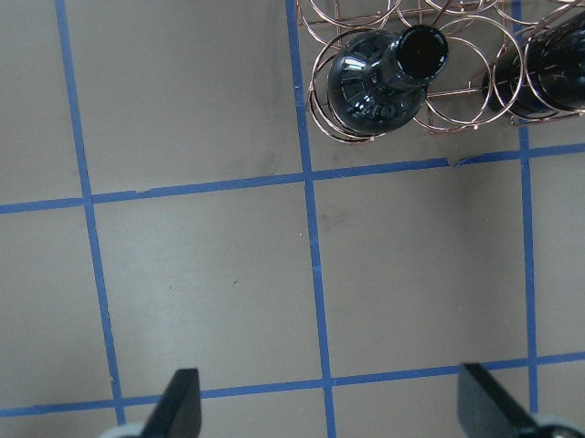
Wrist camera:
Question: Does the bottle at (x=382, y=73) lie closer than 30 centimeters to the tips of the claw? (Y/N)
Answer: Y

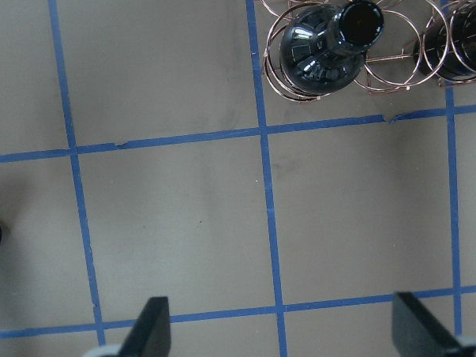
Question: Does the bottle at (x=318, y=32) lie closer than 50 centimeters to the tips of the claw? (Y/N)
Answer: Y

